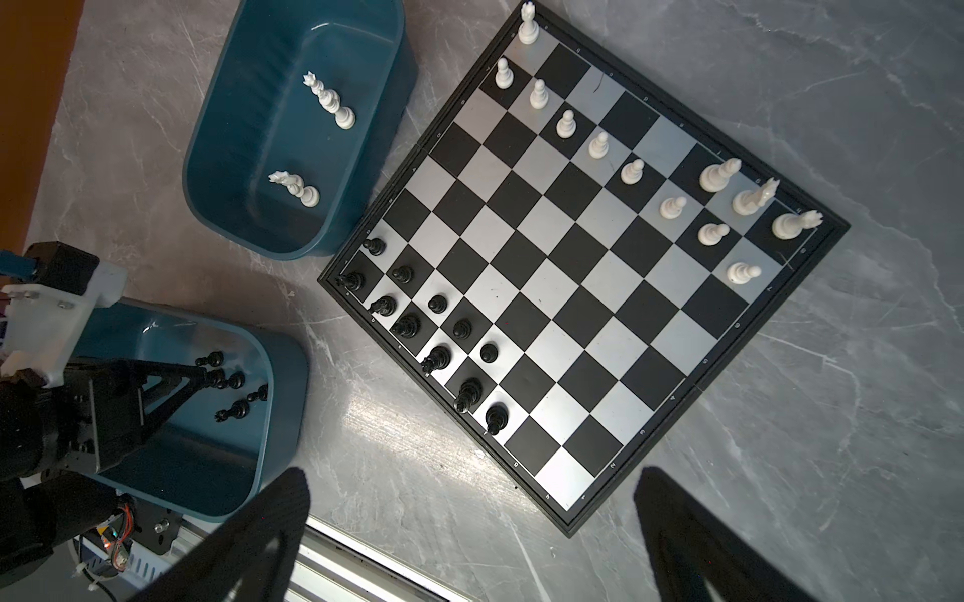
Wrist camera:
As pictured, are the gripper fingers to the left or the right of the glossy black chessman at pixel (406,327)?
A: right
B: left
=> A
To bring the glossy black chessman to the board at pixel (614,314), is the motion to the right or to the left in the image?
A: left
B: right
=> B
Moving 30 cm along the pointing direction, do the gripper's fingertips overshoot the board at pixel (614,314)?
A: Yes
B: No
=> A
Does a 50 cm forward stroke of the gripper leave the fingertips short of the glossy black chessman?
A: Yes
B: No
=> B
